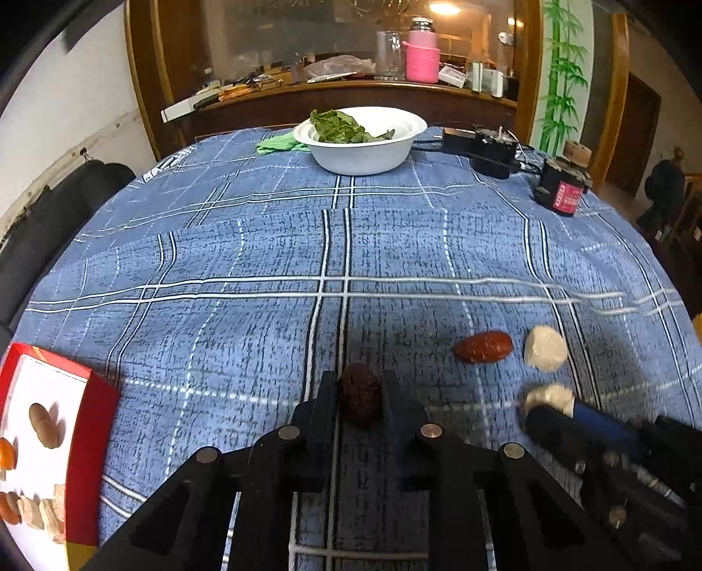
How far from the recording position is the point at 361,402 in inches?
4.27

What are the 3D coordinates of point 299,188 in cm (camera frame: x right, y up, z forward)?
(-5.5, 12.7, 25.4)

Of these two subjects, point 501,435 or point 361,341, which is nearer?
point 501,435

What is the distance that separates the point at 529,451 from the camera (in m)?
0.095

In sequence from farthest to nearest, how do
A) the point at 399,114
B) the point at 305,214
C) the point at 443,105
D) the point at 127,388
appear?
the point at 443,105 > the point at 399,114 > the point at 305,214 > the point at 127,388

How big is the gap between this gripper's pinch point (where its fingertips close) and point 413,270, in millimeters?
83

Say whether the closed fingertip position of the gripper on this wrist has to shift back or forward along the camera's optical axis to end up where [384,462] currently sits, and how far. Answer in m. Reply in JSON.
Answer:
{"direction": "back", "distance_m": 0.029}

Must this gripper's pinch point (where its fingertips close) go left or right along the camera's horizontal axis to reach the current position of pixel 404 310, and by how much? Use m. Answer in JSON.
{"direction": "right", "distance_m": 0.029}

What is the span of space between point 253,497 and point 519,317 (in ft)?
0.532

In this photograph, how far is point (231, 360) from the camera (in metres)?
0.134

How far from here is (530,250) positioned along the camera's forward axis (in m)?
0.172

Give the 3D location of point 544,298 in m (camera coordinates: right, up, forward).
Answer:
(0.128, 0.009, 0.148)

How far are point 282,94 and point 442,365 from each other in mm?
747

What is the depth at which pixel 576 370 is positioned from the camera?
11.7cm

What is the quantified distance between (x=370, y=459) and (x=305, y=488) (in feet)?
0.153

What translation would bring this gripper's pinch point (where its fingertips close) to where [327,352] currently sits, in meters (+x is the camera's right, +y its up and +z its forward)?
(-0.012, 0.015, 0.004)

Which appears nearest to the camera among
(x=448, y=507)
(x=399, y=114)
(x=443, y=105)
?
(x=448, y=507)

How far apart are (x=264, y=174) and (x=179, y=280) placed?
0.181 m

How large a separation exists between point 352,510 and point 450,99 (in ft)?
2.285

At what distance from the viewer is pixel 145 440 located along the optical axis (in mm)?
103

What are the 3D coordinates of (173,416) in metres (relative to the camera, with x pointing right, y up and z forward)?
(-0.096, -0.055, 0.113)

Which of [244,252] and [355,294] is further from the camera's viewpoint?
[244,252]

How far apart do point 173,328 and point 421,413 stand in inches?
6.11

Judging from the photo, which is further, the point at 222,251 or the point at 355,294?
the point at 222,251

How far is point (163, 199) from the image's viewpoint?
0.286 metres

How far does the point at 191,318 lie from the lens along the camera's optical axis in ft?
0.501

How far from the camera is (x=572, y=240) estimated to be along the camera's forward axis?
191 mm
